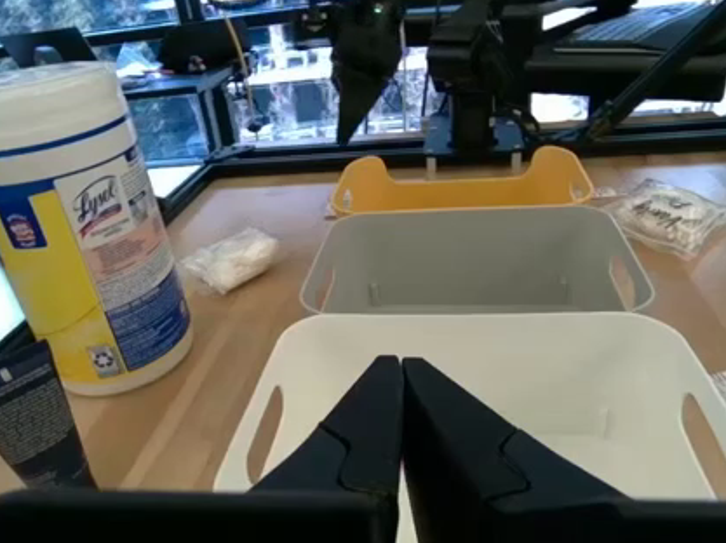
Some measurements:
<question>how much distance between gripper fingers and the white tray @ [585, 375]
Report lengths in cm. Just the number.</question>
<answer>21.4</answer>
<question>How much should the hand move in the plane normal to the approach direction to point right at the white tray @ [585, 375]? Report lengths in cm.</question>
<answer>right: 11.3, down: 8.8</answer>
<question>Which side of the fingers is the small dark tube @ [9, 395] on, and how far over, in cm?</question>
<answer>left: 17.6</answer>
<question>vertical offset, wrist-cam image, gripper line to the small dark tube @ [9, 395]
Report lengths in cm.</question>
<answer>down: 9.1</answer>
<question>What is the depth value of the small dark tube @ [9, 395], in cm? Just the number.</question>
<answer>27.6</answer>
